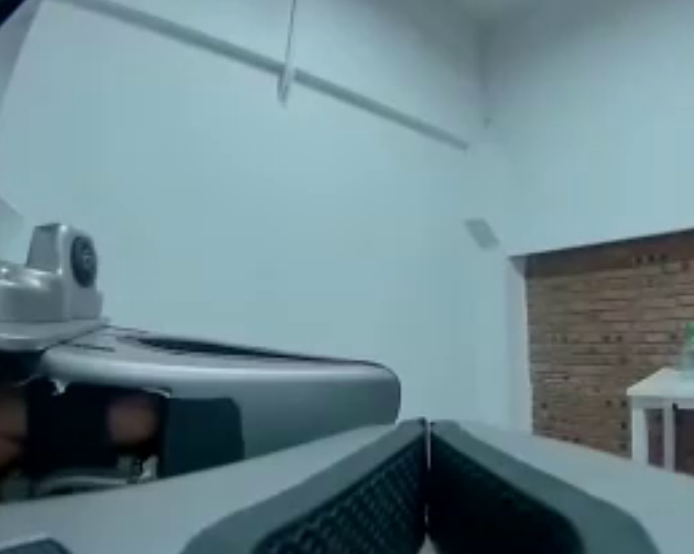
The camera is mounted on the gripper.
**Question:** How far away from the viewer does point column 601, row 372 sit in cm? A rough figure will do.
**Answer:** about 193 cm

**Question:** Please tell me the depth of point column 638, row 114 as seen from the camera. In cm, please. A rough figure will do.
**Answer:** about 164 cm

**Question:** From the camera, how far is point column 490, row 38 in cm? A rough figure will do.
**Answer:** about 249 cm

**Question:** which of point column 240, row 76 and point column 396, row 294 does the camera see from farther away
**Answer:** point column 396, row 294

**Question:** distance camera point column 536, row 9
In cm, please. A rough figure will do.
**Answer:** about 216 cm

